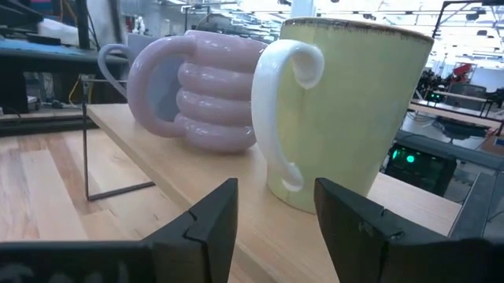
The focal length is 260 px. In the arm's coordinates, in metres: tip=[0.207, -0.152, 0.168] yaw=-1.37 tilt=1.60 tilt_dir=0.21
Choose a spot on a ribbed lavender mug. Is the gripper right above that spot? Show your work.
Ribbed lavender mug: at (213, 122)
Where the gripper would land: (256, 268)
Offset right in the image ≈ -0.043 m
Offset up in the image ≈ 0.127 m
Image right, in the arm's axes = (cos(yaw), sin(yaw)) = (cos(-1.37), sin(-1.37)) = (0.199, -0.980)
Image up, in the arm's axes = (-sin(yaw), cos(yaw)) = (0.980, 0.199)
Move = offset right * image right + offset up * image up = -0.043 * (0.199, -0.980) + 0.127 * (0.980, 0.199) = (0.116, 0.067) m
Target = tip + move = (0.207, -0.152) + (0.116, 0.067) = (0.323, -0.085) m
Distance to move = sqrt(0.116^2 + 0.067^2) = 0.134 m
Lined up (within 0.02 m)? 0.134 >= 0.02, so no
